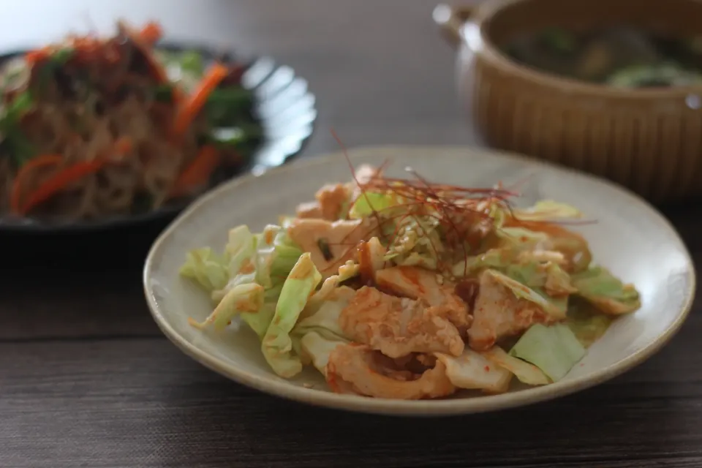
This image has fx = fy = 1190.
Which is closer to where the photo was taken from, the shredded cabbage near (289, 316) or the carrot strip near (63, 176)?
shredded cabbage

Tell me the actual length of the carrot strip near (63, 176). Use metres.
0.065

For this image, determine the depth of the stir-fried chicken piece near (376, 379). Use metres.
0.434

I'm curious how long the stir-fried chicken piece near (376, 379) is. Use metres.
0.048

